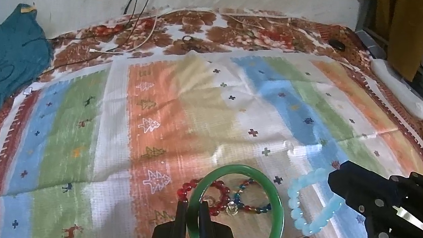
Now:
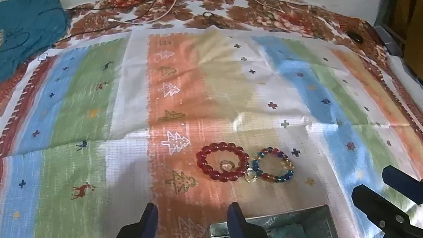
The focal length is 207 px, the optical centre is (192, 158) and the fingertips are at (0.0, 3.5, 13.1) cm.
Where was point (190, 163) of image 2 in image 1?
[171, 202]
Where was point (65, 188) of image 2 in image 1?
[55, 231]
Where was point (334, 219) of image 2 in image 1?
out of view
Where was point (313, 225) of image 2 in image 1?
out of view
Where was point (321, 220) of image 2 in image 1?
out of view
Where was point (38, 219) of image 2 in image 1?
out of view
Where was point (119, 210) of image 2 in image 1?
out of view
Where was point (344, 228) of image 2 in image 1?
out of view
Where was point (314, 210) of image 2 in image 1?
out of view
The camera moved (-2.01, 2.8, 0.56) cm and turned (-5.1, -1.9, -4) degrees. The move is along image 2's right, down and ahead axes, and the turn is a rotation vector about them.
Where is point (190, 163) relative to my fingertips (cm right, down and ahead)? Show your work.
Match in image 1: (171, 202)
Lens distortion: small
Without the rotation = (171, 202) rotated by (5.1, 1.9, 4) degrees = (176, 182)
Parallax in y = 182 - 163 = 19 px
Pixels from centre = 182 - 158 = 24 px
Depth = (focal length * move down - pixels from centre * move ahead) / parallax = (207 * 2.8 - 24 * 0.56) / 19 = (579.6 - 13.44) / 19 = 566.16 / 19 = 29.8 cm
Right of the camera = (x - centre x) * depth / focal length = (190 - 192) * 29.8 / 207 = -0.3 cm
Down from the camera = (y - centre y) * depth / focal length = (163 - 158) * 29.8 / 207 = 0.7 cm
From the fingertips = (right, down, depth) - fingertips = (-0.3, 0.7, 29.8) - (0.0, 3.5, 13.1) = (-0.3, -2.8, 16.7) cm
Between the fingers? no
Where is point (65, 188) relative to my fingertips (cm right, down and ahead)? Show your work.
Match in image 1: (55, 231)
Lens distortion: too large to triangulate
Depth: about 25.7 cm
Right of the camera: about -18.3 cm
Down from the camera: about 4.5 cm
From the fingertips = (right, down, depth) - fingertips = (-18.3, 4.5, 25.7) - (0.0, 3.5, 13.1) = (-18.3, 1.0, 12.6) cm
Between the fingers? no
